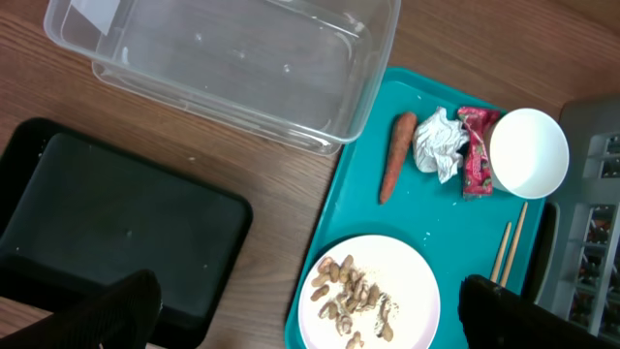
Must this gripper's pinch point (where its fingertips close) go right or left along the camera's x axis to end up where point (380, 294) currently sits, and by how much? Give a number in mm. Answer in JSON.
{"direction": "right", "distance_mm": 92}

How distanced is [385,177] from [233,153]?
19.9 centimetres

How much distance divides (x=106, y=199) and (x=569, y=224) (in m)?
0.595

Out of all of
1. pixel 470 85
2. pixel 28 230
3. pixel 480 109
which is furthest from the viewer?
pixel 470 85

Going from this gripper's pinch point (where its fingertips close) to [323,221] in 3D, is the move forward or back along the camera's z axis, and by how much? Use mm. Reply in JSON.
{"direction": "forward", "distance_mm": 311}

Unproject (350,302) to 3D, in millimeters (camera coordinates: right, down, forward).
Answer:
(51, 164, 405)

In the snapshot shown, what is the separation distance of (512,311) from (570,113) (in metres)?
0.538

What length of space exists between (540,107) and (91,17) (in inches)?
23.77

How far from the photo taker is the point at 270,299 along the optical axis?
15.83 inches

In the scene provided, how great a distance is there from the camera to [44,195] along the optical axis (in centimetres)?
36.5

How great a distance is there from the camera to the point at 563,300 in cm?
39.4

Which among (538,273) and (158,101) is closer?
(158,101)

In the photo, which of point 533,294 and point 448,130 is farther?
point 533,294

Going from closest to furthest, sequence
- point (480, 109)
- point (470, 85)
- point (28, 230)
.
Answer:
point (28, 230)
point (480, 109)
point (470, 85)

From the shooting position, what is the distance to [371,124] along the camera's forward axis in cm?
43.0

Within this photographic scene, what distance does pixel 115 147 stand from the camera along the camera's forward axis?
0.378m

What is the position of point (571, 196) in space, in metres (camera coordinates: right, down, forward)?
(0.356, 0.029, 0.426)

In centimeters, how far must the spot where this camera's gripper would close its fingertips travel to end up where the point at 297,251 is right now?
32.2

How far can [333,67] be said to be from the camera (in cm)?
42.4

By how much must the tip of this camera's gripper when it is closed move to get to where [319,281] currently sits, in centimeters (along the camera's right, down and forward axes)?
(1.2, 10.3, 31.0)

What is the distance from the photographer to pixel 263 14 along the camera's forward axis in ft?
1.354

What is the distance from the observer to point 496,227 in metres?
0.452

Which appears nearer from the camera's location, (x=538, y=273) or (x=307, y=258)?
(x=307, y=258)

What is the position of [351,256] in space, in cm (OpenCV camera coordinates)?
(5.3, 10.6, 41.2)

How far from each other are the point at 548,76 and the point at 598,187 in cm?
18.8

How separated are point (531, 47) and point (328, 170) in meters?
0.372

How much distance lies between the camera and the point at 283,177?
1.348ft
